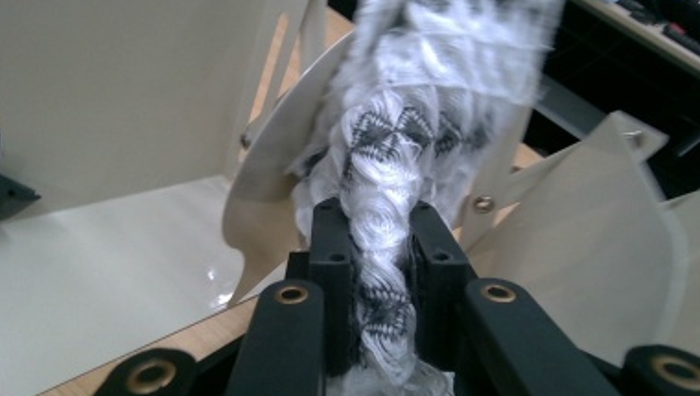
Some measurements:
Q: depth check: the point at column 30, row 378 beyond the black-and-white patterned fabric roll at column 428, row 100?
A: Yep.
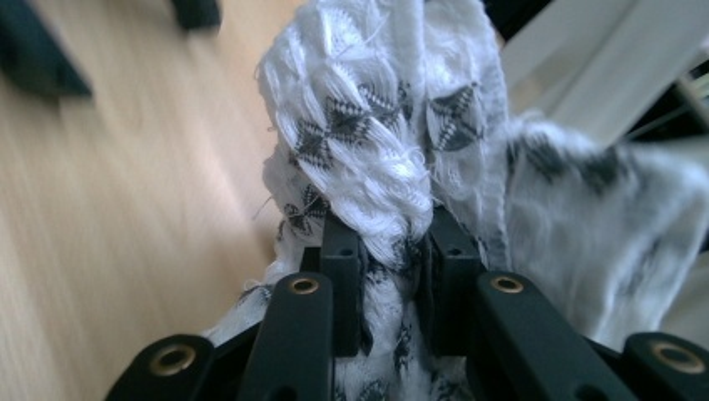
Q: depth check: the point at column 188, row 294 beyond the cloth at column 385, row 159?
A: Yep.
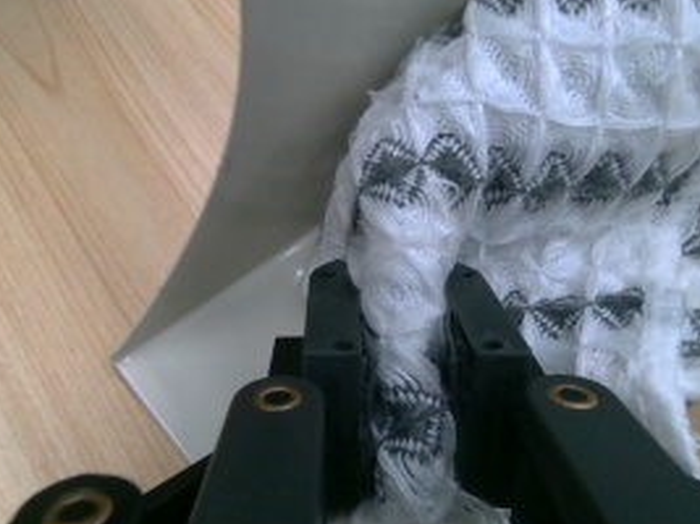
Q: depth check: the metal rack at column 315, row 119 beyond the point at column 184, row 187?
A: Nope.
